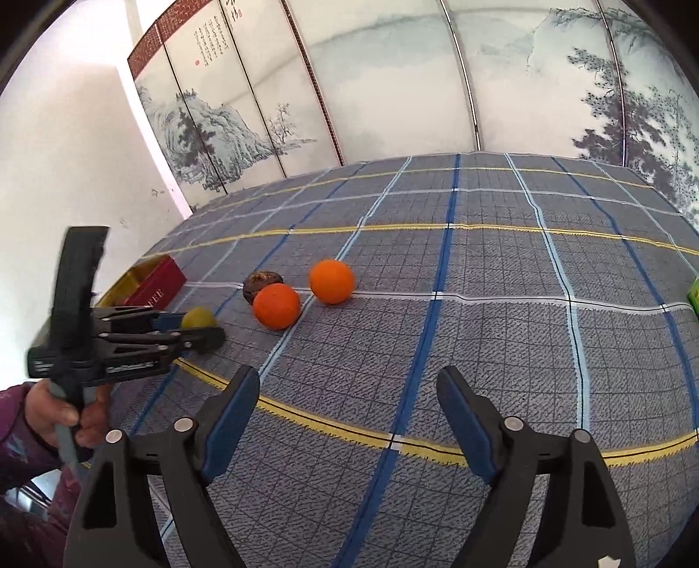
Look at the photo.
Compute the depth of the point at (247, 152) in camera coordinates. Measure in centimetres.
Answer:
122.3 cm
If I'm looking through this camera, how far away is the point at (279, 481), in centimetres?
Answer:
11.7 cm
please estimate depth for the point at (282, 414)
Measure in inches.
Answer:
5.9 in
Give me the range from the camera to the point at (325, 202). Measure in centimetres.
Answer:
40.7 cm
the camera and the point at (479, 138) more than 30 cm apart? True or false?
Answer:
true
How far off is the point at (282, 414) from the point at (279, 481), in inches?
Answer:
1.7 in
